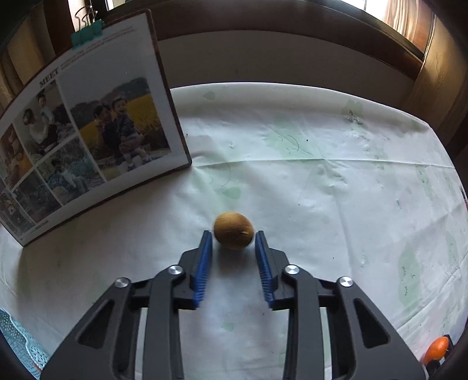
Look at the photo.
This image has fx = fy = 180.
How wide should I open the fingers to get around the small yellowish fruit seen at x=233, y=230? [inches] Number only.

1.0

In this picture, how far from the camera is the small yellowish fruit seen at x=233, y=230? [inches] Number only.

4.3

